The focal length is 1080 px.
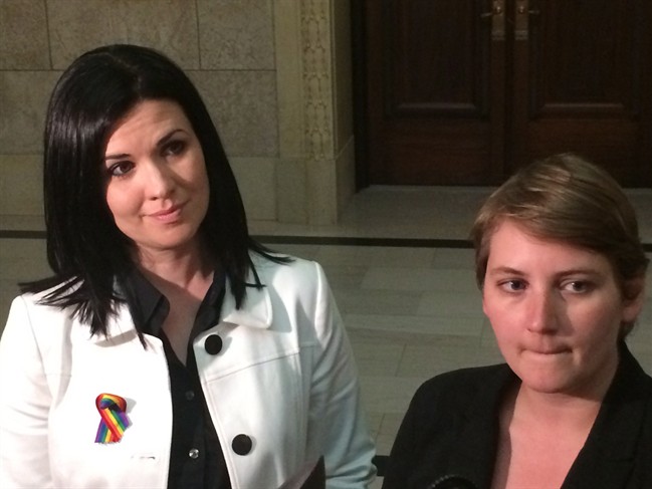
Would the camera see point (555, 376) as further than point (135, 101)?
No

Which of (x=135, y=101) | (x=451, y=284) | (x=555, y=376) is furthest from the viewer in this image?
(x=451, y=284)

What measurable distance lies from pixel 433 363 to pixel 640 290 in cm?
280

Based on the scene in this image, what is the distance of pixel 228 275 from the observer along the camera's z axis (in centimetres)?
184

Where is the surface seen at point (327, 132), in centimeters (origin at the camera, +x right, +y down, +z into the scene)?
(1, -60, 579)

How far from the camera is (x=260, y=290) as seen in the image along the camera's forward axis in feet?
6.04

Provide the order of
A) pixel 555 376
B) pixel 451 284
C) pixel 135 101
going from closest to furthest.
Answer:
pixel 555 376 < pixel 135 101 < pixel 451 284

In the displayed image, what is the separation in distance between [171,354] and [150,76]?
1.49 feet

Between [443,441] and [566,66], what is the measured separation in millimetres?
5072

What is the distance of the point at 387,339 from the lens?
4.37 metres

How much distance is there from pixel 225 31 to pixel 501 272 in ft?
15.1

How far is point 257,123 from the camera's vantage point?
585cm

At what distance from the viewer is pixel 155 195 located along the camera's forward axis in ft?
5.50

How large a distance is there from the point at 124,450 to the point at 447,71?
16.0ft

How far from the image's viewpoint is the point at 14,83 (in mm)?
6016

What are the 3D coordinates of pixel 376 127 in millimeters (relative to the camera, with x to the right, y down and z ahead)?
(302, -706, 6515)

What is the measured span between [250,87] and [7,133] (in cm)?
144

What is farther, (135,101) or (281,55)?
(281,55)

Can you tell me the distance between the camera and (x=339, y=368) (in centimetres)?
189

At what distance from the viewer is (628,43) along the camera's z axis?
6124mm

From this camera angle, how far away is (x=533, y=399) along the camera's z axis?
4.59 ft

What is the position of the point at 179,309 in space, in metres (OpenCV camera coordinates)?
(-0.25, 0.11, 1.82)
